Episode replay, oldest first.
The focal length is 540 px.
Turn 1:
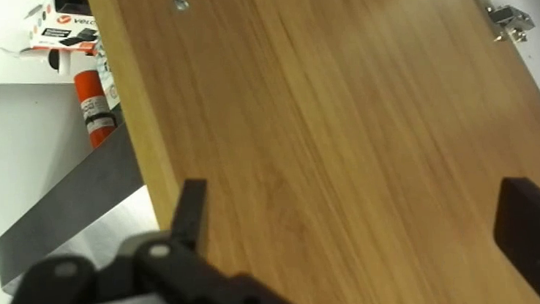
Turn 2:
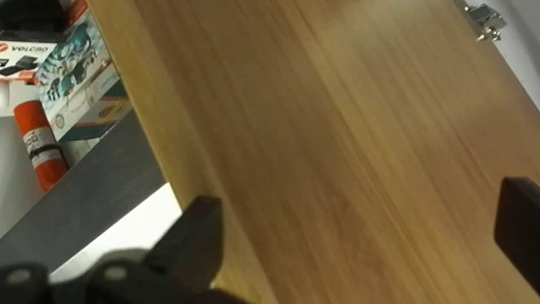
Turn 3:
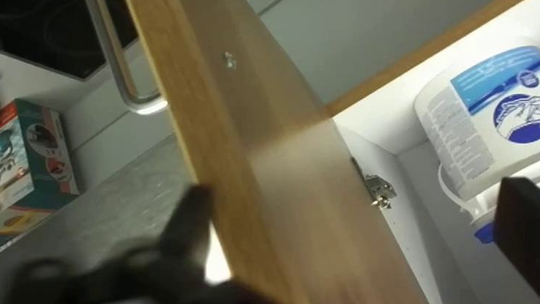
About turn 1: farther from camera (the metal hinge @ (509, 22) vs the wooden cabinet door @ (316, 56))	The metal hinge
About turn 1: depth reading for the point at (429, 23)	421 mm
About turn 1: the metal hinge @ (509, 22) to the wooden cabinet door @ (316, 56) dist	322 mm
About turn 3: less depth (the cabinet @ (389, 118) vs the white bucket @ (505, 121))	The white bucket
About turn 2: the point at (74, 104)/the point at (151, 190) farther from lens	The point at (74, 104)
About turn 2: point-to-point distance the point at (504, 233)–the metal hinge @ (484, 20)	402 mm
